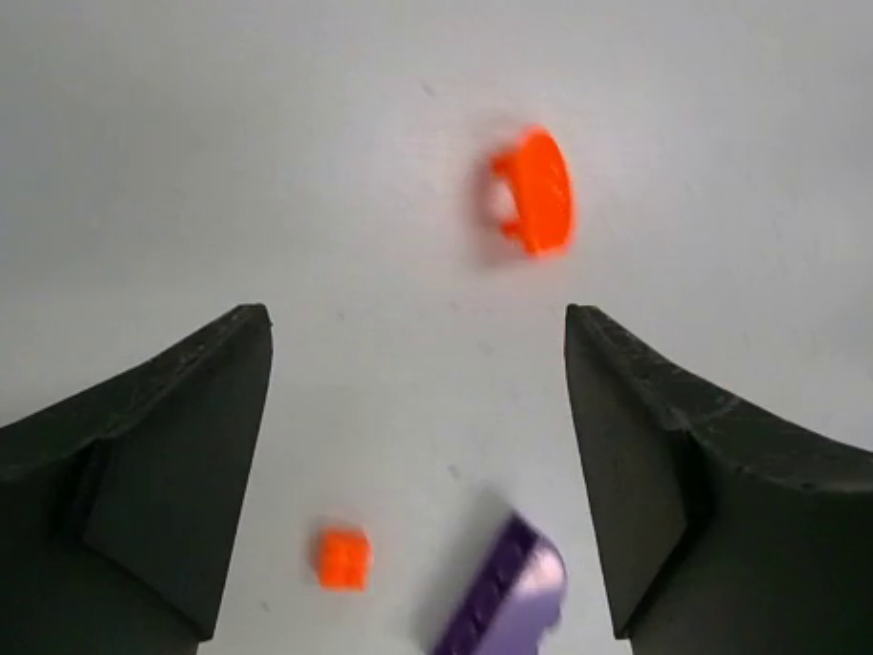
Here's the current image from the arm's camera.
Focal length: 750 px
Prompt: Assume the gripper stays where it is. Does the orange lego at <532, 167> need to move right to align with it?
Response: No

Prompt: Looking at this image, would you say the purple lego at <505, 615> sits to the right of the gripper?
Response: Yes

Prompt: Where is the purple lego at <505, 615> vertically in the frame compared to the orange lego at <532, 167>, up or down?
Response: Down

